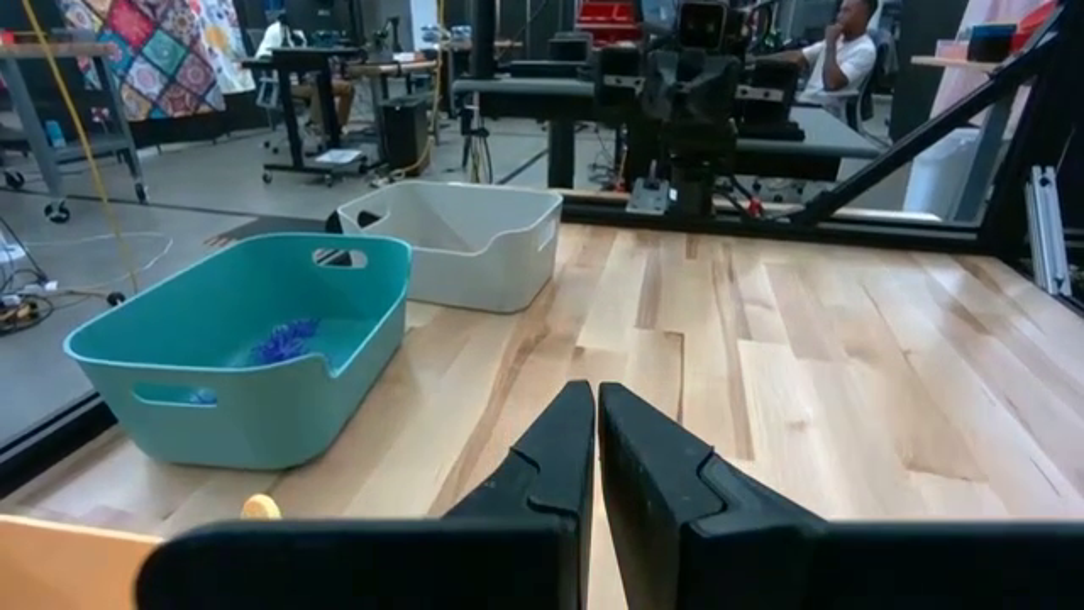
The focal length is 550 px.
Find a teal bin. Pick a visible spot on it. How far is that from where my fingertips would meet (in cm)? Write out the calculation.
Where the fingertips would meet: at (597, 406), depth ≈ 11.0 cm
Teal bin: at (212, 407), depth ≈ 27.9 cm
Ahead = object depth - fingertip depth = 27.9 - 11.0 = 16.9 cm
Right of the fingertips ≈ -18.2 cm
Down from the fingertips ≈ 3.1 cm
Total distance = √(ahead² + right² + down²) = √(16.9² + (-18.2)² + 3.1²) = 25.0 cm
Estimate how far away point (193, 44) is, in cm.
514.4
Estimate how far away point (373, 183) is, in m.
4.200
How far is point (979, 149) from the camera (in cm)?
265.4
